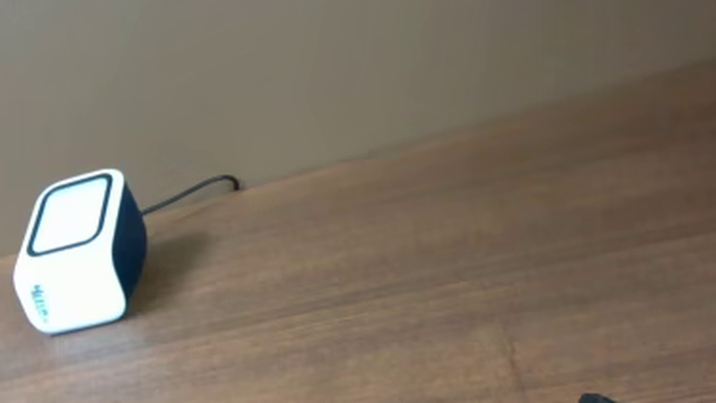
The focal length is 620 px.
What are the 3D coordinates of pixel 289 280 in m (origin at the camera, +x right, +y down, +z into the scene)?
(-0.053, 0.060, 0.470)

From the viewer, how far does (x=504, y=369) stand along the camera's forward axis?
1.125 feet

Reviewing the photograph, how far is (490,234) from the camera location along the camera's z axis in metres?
0.460

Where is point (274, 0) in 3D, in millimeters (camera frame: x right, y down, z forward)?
(-77, -183, 557)

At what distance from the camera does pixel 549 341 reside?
35.4 centimetres

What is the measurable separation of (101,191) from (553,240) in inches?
14.21

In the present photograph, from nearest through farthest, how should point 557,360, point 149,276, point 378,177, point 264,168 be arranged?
point 557,360
point 149,276
point 378,177
point 264,168

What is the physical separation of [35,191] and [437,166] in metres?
0.422

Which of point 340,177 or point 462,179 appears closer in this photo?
point 462,179

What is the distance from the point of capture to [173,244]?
1.878 feet

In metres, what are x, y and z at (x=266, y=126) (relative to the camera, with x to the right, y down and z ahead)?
(-0.093, -0.075, 0.614)

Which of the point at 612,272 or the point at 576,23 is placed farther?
the point at 576,23

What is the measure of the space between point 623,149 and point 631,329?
0.215m

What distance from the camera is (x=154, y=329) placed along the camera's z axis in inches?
18.00

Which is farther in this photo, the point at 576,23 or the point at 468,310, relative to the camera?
the point at 576,23

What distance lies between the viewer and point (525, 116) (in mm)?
619

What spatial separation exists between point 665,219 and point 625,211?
26 millimetres

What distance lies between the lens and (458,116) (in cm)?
62.8

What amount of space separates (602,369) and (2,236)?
2.008 ft

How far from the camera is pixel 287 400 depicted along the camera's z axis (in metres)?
0.359

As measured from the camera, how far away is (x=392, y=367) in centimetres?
36.3

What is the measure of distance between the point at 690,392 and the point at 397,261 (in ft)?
0.661

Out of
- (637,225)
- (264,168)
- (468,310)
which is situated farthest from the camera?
(264,168)
